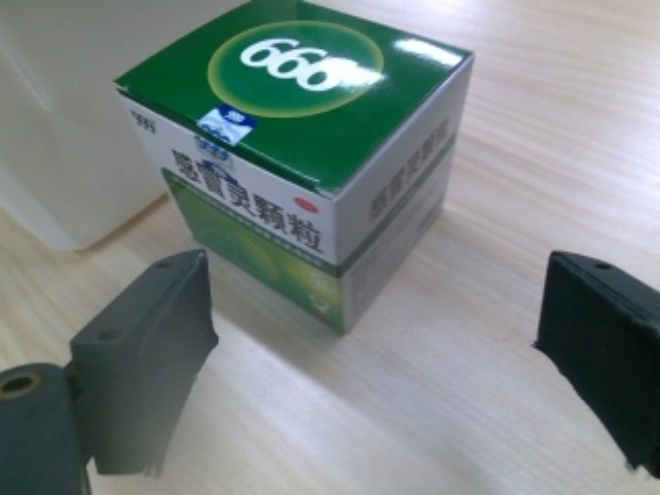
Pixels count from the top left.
From the camera's point of view, is the empty white bin located at (31, 114) more than 6.1 cm away?
Answer:
yep
From the camera's point of view, is point (392, 302) more than 9.5 cm away?
Answer:
yep
From the camera's point of view, is point (485, 184) more than 10 cm away?
Answer:
yep
From the camera's point of view, is point (366, 172) more than 5.1 cm away?
Answer:
yep
